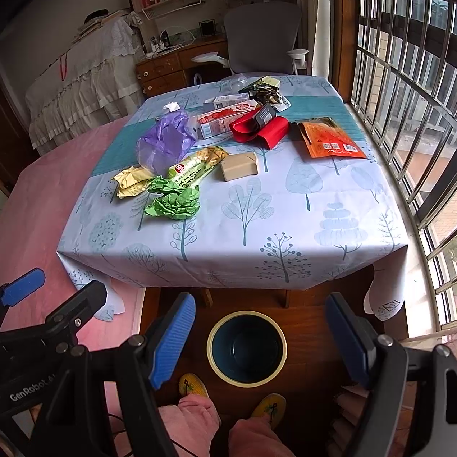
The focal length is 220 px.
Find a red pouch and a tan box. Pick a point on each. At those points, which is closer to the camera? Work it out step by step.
Red pouch: at (260, 128), depth ≈ 37.5 cm
Tan box: at (239, 165), depth ≈ 33.1 cm
Compare the depths: 33.1 < 37.5
Closer to the camera: tan box
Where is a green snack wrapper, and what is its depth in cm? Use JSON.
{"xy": [196, 165], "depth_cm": 35.5}
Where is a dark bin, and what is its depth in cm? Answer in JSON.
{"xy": [246, 347], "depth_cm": 77.8}
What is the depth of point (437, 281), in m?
0.519
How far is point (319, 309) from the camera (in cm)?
86.0
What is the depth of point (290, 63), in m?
0.963
